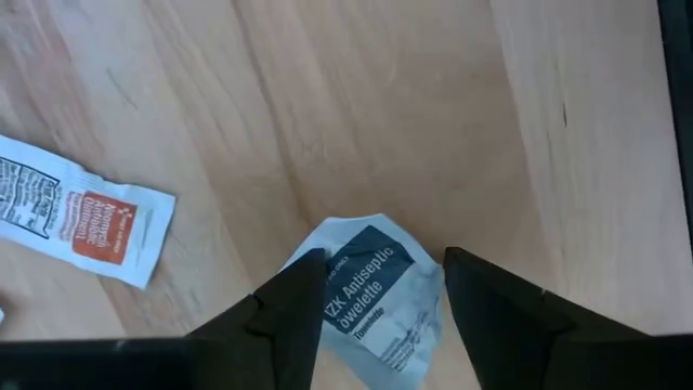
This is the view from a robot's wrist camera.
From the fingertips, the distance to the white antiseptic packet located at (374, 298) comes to 1.2 cm.
